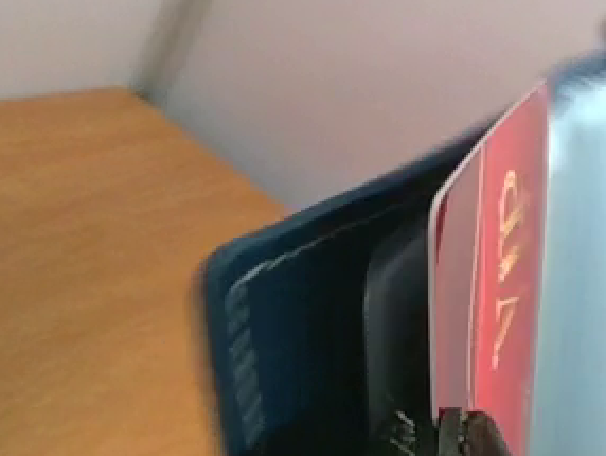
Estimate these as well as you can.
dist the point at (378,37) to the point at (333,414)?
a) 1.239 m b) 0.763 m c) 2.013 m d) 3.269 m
b) 0.763 m
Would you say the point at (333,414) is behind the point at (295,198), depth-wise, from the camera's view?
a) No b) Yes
a) No
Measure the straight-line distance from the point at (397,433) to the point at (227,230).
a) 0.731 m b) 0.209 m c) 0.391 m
a) 0.731 m
